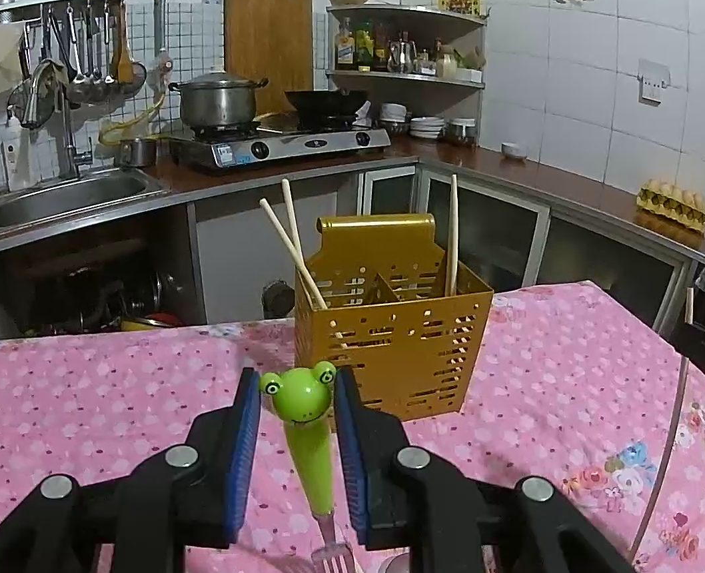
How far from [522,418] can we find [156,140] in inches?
54.04

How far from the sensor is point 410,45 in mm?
1610

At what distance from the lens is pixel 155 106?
124.4cm

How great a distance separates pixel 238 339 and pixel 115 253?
69.8 centimetres

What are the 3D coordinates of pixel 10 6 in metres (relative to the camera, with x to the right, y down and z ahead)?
(-0.987, -0.856, 0.684)

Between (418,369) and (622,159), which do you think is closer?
(418,369)

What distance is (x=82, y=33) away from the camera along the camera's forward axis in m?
0.918

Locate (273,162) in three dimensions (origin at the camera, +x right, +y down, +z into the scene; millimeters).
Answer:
(-233, -374, 1189)

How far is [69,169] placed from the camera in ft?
3.409

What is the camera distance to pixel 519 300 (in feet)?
1.885

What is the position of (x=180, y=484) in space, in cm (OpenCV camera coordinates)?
(-3.1, 3.8, 6.6)

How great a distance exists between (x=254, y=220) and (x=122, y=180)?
1.384 feet

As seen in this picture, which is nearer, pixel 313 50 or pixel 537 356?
pixel 537 356

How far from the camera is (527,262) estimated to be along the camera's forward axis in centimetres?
132.8

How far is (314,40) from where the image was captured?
1.638 meters

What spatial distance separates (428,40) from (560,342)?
5.770 ft

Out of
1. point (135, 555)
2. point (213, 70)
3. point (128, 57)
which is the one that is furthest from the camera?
point (213, 70)

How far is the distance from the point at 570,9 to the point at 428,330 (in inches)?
71.52

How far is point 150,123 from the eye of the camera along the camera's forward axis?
1266 millimetres

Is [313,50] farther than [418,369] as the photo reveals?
Yes

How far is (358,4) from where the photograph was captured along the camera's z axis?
5.020 feet

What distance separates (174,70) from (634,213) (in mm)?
1699

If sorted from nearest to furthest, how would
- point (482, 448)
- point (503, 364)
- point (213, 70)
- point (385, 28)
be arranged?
1. point (482, 448)
2. point (503, 364)
3. point (213, 70)
4. point (385, 28)
